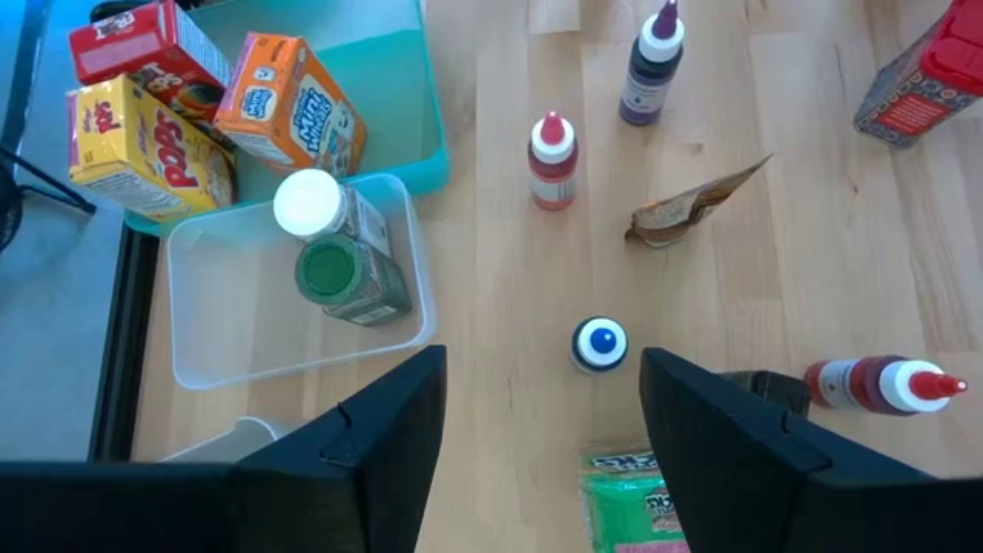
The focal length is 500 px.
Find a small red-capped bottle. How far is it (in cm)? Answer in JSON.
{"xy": [555, 139], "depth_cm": 31.4}
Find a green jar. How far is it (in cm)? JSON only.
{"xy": [349, 278], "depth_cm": 30.0}
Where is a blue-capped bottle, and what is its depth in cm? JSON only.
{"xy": [599, 344], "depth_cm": 28.6}
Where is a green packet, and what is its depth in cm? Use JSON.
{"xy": [630, 512], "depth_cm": 24.3}
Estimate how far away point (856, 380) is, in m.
0.298
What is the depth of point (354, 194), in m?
0.343
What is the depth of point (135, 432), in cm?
41.0
